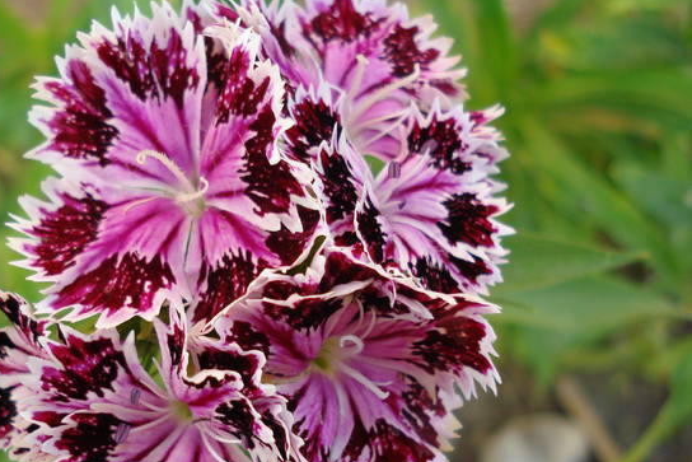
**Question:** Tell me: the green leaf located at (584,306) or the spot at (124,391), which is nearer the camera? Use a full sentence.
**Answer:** Between the spot at (124,391) and the green leaf located at (584,306), the nearer to the camera turns out to be the spot at (124,391).

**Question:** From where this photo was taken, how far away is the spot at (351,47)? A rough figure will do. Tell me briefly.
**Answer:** The spot at (351,47) sits 13 cm from the camera.

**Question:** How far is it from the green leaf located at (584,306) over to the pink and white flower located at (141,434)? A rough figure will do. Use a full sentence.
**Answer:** The distance separating the green leaf located at (584,306) and the pink and white flower located at (141,434) is roughly 9 cm.

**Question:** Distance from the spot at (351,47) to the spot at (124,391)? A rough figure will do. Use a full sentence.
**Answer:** The segment joining the spot at (124,391) and the spot at (351,47) has a length of 5 cm.

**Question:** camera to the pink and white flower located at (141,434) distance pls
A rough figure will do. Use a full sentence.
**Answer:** In camera coordinates, the pink and white flower located at (141,434) has a depth of 12 cm.

